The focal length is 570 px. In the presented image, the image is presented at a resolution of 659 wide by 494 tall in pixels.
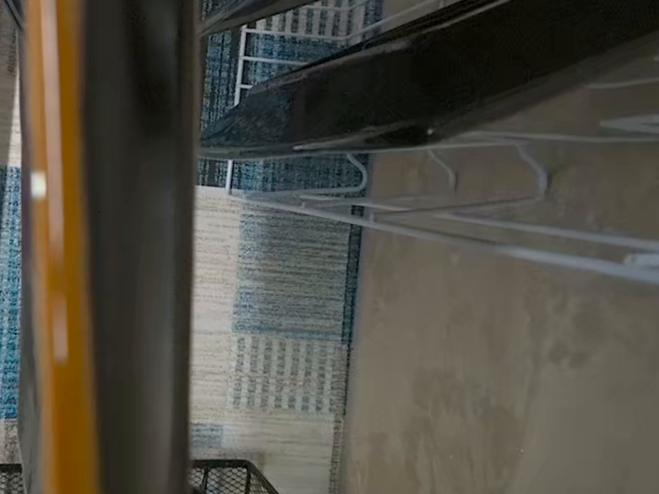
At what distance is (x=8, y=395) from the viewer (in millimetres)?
459

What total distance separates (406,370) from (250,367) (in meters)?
0.148

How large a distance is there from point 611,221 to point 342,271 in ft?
0.889

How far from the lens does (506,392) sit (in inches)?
16.28

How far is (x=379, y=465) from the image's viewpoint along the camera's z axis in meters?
0.523

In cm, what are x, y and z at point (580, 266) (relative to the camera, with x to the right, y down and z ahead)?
(12.5, 0.7, 36.5)

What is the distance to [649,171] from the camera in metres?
0.346

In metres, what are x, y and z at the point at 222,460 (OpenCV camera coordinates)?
(-0.100, 0.180, 0.523)

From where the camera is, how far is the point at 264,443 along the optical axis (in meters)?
0.577

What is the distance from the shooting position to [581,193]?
0.376 m

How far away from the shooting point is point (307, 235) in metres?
0.576

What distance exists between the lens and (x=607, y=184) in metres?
0.363

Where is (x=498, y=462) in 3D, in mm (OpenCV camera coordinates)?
(95, 123, 416)

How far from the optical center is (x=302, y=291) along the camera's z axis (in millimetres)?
579
